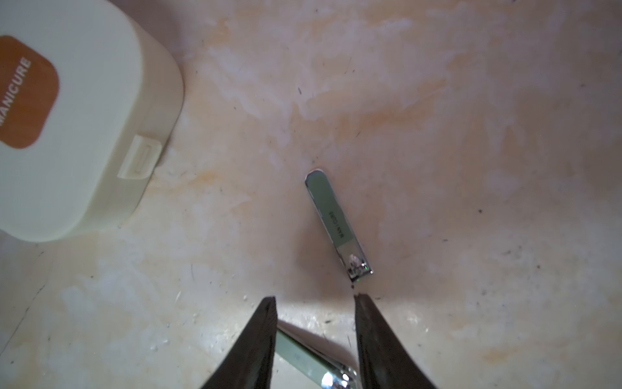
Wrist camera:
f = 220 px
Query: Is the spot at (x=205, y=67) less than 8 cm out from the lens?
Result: No
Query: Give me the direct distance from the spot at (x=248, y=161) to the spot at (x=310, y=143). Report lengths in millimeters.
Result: Roughly 36 mm in a straight line.
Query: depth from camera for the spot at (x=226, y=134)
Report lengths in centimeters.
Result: 12.2 cm, roughly.
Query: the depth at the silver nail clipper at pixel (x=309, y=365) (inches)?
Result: About 4.8 in from the camera.
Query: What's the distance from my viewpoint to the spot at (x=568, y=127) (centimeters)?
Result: I'd say 11.3 cm.
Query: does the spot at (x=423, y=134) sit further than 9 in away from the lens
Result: No
